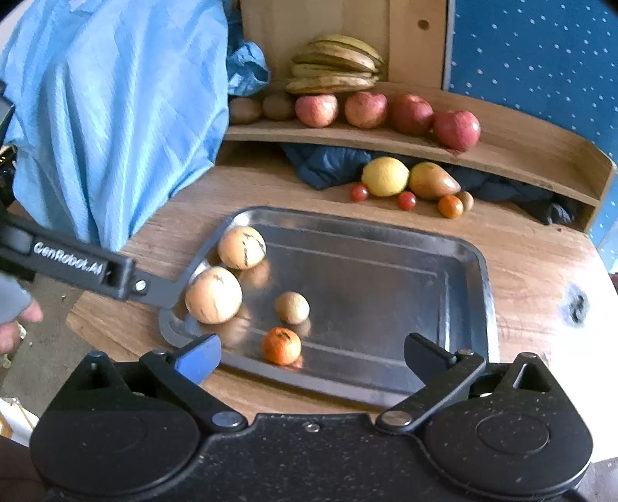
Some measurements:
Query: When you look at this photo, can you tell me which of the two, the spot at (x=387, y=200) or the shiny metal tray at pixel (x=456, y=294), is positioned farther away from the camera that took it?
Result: The spot at (x=387, y=200) sits farther back.
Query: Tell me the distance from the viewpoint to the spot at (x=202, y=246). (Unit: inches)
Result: Maybe 12.0in.
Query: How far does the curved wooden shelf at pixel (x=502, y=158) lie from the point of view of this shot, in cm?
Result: 33.6cm or so.
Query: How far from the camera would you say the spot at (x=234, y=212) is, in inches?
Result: I'd estimate 14.7in.
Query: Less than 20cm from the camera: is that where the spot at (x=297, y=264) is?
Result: No.
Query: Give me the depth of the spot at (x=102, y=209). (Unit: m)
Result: I'd estimate 0.312m.
